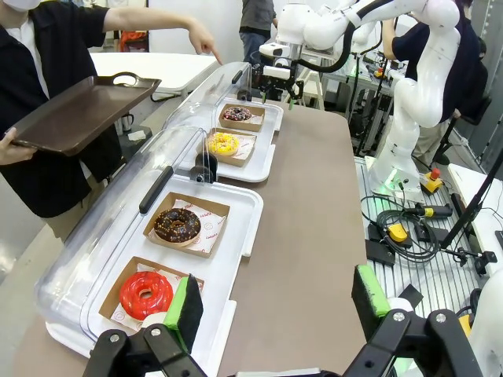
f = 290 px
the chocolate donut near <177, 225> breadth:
9 cm
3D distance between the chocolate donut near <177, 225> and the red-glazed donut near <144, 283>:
14 cm
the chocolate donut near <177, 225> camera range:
54 cm
